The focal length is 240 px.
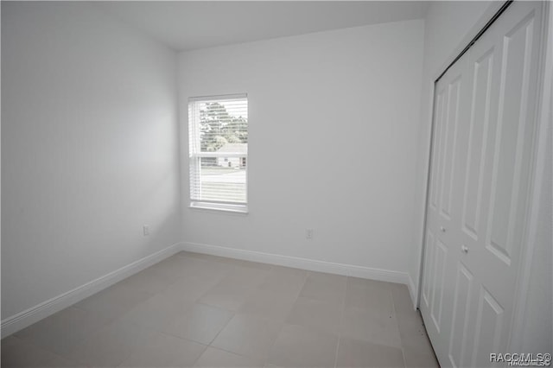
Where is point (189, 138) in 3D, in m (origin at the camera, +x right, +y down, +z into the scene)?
(-1.26, -0.66, 3.55)

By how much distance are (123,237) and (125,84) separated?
175 cm

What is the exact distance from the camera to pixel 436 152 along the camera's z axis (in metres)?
2.02

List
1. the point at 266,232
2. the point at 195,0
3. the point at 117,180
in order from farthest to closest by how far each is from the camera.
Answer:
the point at 266,232 > the point at 117,180 > the point at 195,0

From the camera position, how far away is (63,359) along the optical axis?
66.6 inches

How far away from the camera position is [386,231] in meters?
2.78

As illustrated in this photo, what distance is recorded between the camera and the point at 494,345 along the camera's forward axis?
1010mm

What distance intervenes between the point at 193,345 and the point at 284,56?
307cm

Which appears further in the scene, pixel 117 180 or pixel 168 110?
pixel 168 110

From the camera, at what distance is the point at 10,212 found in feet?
6.19

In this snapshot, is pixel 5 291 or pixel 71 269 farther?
pixel 71 269

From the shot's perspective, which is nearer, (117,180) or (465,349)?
(465,349)

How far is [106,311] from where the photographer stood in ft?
7.34

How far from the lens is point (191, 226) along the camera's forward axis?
3662mm

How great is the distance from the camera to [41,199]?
2.07m

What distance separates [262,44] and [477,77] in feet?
8.01

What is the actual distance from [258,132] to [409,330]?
8.40 ft

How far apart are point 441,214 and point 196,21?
3.00m

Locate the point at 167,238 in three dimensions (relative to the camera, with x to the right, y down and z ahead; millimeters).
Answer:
(-1551, 779, 3473)

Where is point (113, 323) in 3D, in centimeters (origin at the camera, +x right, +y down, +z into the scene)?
(-138, 118, 207)

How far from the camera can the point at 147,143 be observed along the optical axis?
3078mm

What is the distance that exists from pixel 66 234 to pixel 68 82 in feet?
4.58

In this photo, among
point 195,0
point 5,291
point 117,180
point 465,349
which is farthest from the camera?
point 117,180
